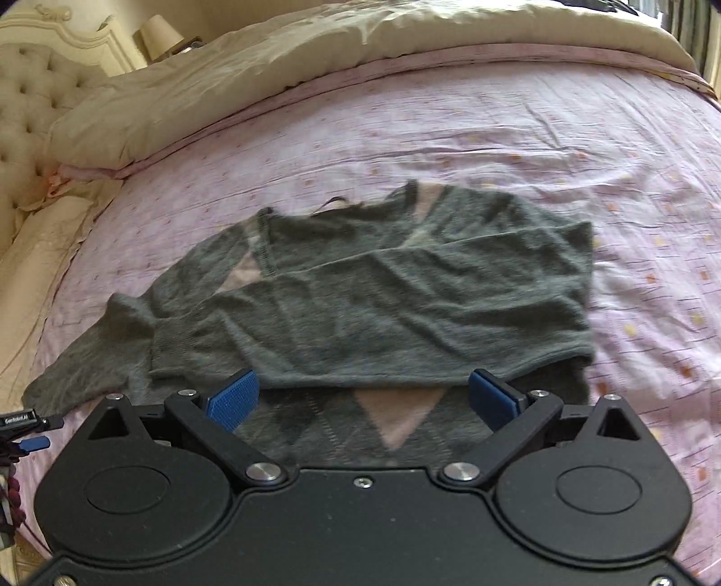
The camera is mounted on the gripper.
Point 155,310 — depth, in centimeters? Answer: 33.9 centimeters
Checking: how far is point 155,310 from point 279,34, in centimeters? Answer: 71.1 centimeters
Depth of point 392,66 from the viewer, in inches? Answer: 20.4 inches
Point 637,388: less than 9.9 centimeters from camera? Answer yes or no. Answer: no
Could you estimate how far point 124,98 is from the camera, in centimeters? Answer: 67.0 centimeters
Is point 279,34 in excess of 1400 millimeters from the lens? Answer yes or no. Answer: no
